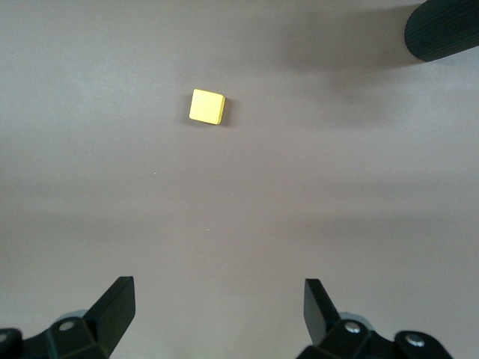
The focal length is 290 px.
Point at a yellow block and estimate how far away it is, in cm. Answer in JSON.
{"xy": [206, 104], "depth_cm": 48.6}
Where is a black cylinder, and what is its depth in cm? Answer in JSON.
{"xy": [443, 26], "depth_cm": 39.8}
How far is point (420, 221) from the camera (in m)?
0.57
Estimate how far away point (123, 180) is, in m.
0.57
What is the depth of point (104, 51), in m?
0.52
